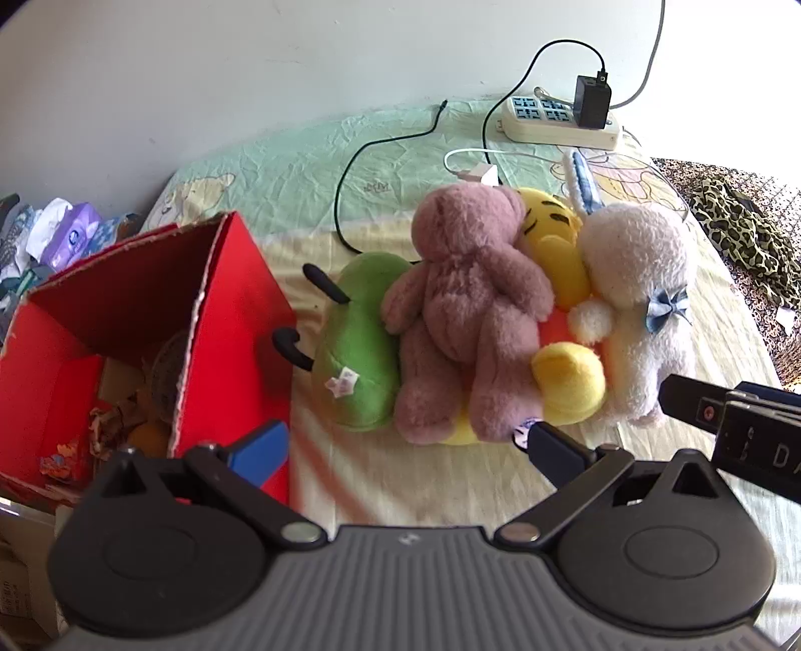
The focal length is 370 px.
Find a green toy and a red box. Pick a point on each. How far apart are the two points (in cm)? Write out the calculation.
Green toy: at (354, 369), depth ≈ 20.1 cm
Red box: at (229, 346), depth ≈ 19.3 cm
Difference across the image ≈ 7.3 cm
Depth difference = 20.1 - 19.3 = 0.8 cm
Total distance = √(difference across the image² + depth difference²) = √(7.3² + 0.8²) = 7.3 cm
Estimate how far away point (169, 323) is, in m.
0.287
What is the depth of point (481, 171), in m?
0.343
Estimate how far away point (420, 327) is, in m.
0.209
